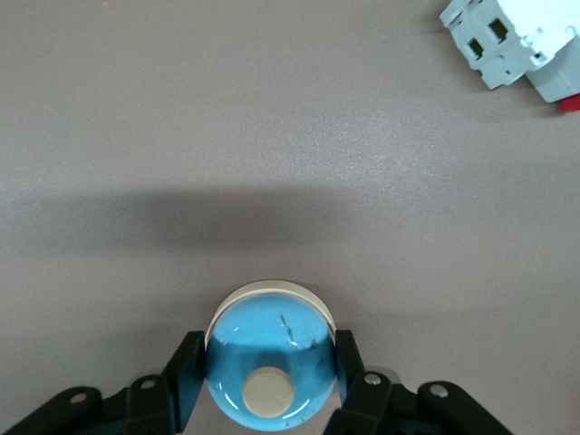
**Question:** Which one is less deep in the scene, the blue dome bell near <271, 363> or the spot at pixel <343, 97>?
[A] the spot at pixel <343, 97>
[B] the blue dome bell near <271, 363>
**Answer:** B

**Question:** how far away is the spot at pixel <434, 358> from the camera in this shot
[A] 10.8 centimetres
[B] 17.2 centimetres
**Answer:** B

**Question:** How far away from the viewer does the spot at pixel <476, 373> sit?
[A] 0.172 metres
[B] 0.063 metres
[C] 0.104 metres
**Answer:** A

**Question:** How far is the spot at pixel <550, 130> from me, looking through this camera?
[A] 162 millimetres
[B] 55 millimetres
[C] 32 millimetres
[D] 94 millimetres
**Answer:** A

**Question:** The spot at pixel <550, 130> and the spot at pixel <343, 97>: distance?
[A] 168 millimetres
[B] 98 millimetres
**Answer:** B

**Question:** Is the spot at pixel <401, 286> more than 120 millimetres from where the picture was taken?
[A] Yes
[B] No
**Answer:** A

